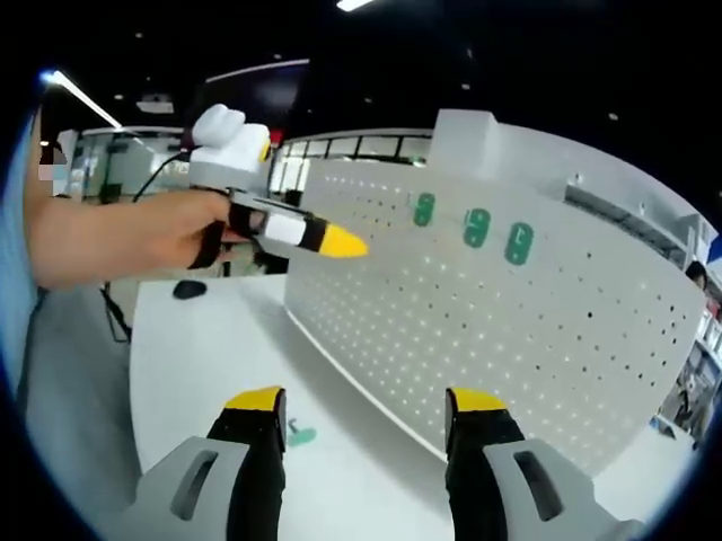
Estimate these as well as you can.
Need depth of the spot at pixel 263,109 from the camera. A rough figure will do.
Approximately 59 centimeters.
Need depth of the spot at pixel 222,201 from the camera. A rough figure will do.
Approximately 16 centimeters.
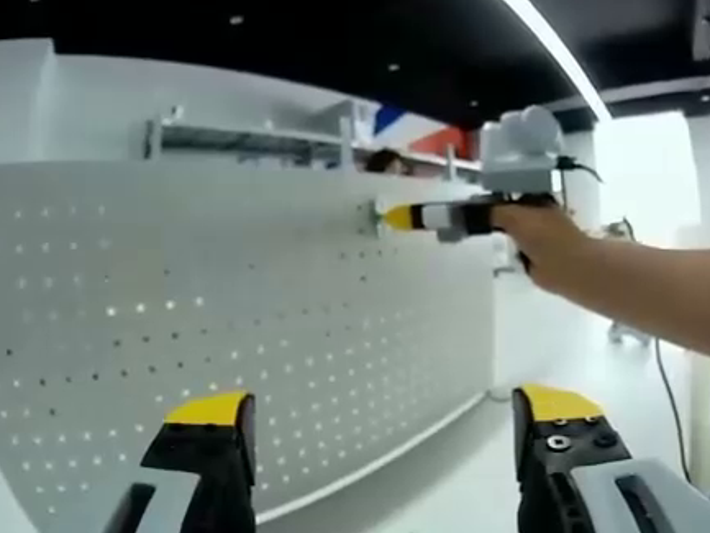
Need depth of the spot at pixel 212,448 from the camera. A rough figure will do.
Approximately 8 centimeters.
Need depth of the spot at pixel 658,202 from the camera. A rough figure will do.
Approximately 331 centimeters.
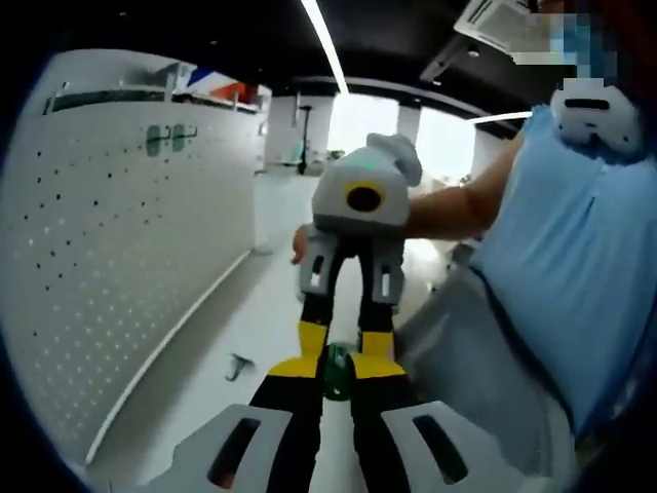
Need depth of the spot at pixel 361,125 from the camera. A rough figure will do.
Approximately 458 centimeters.
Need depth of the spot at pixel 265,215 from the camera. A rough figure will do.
Approximately 87 centimeters.
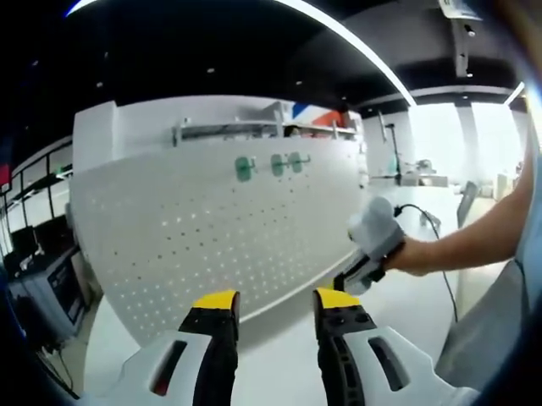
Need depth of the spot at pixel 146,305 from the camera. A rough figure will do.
Approximately 23 centimeters.
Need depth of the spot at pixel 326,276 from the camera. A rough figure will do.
Approximately 47 centimeters.
